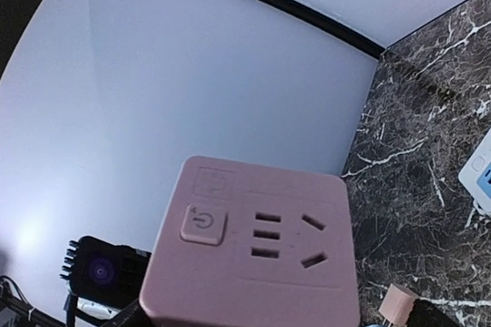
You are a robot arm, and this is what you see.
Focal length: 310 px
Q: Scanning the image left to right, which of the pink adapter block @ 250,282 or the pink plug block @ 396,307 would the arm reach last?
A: The pink plug block
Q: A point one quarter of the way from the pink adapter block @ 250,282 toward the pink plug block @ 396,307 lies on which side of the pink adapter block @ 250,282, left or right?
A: Right
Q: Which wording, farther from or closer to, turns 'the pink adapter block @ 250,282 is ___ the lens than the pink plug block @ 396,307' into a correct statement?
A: Closer to
